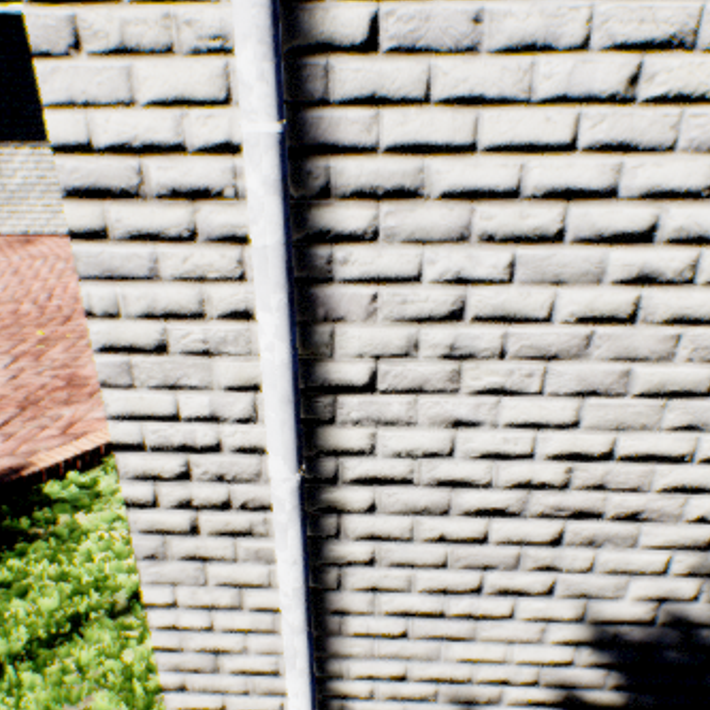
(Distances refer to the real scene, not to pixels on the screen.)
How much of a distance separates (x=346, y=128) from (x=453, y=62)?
0.31 metres

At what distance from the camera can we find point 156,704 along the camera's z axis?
2.99 m

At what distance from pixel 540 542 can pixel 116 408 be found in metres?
1.51

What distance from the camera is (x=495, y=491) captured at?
2255 mm

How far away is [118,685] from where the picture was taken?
304 cm

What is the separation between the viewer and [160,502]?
2.36 metres

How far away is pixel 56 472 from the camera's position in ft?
16.0

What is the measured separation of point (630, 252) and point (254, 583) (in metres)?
1.69

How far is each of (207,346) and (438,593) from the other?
1223mm

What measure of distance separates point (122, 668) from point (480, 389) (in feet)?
7.65

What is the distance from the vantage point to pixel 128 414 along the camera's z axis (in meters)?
2.23

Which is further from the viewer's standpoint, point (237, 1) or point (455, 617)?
point (455, 617)

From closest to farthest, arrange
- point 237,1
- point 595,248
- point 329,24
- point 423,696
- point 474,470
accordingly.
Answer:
point 237,1 < point 329,24 < point 595,248 < point 474,470 < point 423,696

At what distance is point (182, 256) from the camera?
6.63ft

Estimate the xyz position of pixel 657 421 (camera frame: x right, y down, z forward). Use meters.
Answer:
(0.95, 0.22, 2.12)

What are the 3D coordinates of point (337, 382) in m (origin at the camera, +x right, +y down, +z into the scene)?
(-0.05, 0.10, 2.14)

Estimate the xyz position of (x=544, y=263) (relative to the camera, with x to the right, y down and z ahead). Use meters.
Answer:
(0.54, -0.25, 1.96)

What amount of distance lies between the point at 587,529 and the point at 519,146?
128 cm

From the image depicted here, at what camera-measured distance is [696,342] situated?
202 cm

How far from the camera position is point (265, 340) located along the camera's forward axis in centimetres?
196

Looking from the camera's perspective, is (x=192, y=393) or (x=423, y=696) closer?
(x=192, y=393)

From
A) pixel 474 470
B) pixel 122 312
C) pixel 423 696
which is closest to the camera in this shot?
pixel 122 312

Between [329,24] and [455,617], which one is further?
[455,617]
